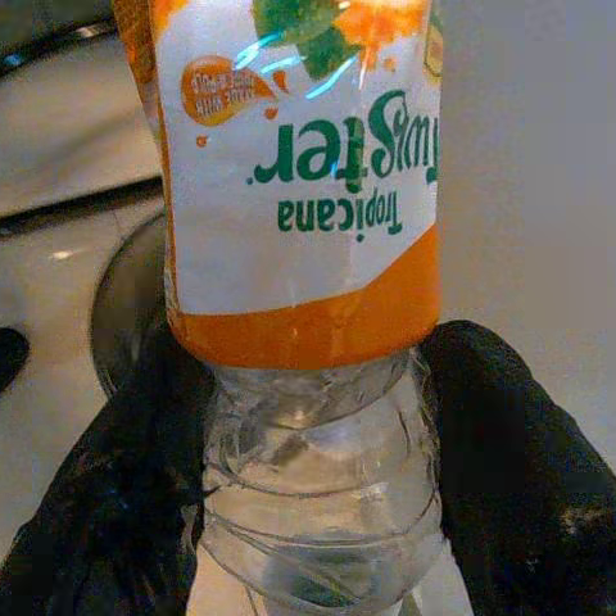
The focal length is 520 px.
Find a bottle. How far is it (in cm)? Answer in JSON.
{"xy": [291, 109], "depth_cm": 6.0}
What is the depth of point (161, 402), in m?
0.07
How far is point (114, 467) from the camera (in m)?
0.06
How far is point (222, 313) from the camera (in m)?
0.07
